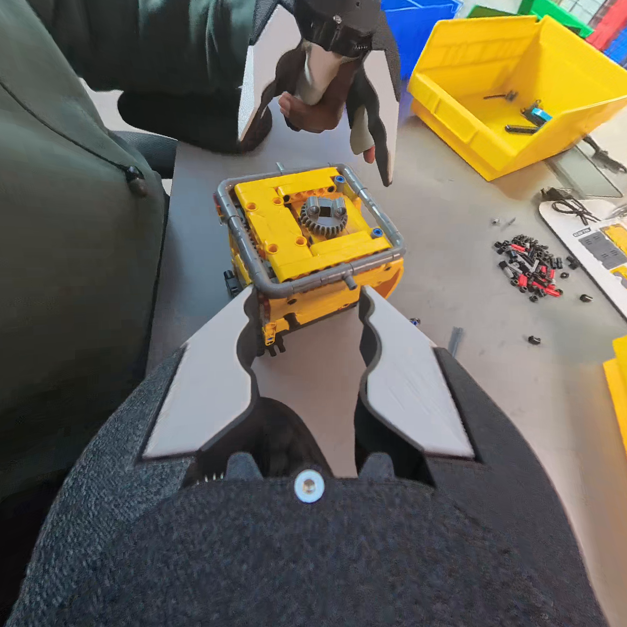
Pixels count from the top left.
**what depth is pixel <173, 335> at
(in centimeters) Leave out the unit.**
21.6

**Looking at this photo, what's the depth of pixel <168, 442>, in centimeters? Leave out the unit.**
6.3

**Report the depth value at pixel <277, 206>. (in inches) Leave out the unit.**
6.1

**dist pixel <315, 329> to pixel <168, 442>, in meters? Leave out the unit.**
0.181

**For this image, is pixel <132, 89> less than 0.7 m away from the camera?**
yes

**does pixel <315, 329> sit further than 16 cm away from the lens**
yes

